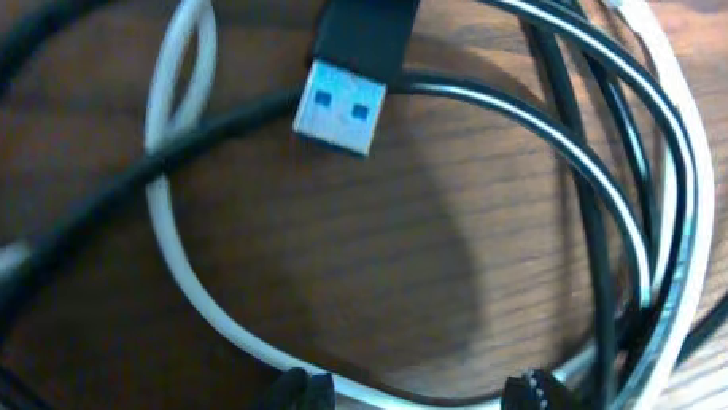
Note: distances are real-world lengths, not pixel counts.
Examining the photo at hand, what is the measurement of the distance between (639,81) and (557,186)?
2.9cm

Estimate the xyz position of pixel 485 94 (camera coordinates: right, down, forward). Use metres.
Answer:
(0.024, -0.022, 0.102)

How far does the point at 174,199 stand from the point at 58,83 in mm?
24

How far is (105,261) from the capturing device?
0.289 feet

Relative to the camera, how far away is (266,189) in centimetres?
9.6

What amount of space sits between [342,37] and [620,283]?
0.290 feet

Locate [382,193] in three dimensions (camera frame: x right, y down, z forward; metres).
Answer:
(0.004, -0.002, 0.102)

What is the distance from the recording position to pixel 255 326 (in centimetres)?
9.6

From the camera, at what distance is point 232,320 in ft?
0.307

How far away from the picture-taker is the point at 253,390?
0.314 ft

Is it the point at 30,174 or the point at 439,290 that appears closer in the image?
the point at 30,174

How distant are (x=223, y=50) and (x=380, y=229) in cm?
4.3

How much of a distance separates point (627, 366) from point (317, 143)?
8.9cm

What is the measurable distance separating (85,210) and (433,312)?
65 mm

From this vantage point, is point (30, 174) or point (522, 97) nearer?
point (30, 174)

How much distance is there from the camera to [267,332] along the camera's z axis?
0.317 ft

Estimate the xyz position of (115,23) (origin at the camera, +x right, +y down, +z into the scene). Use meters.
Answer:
(-0.040, -0.029, 0.087)

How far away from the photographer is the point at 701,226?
0.381 feet

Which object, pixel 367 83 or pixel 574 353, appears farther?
pixel 574 353

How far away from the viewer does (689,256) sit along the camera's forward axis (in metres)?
0.116

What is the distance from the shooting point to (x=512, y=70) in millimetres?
110
